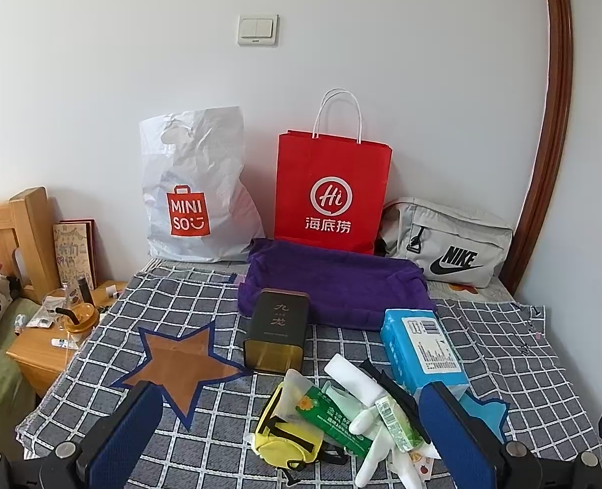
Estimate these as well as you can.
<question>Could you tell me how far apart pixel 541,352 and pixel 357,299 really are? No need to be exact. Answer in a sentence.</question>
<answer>The distance from pixel 541,352 to pixel 357,299 is 435 millimetres.</answer>
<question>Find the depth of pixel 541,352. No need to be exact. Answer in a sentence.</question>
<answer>From the look of it, pixel 541,352 is 478 millimetres from the camera.</answer>
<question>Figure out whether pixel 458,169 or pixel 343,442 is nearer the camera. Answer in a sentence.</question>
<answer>Between pixel 343,442 and pixel 458,169, the lens is nearest to pixel 343,442.</answer>
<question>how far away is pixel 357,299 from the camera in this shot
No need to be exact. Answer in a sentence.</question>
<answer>The distance between the lens and pixel 357,299 is 578 millimetres.</answer>
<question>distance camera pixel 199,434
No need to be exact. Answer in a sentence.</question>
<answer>Along the camera's viewing axis, pixel 199,434 is 294 millimetres out.</answer>
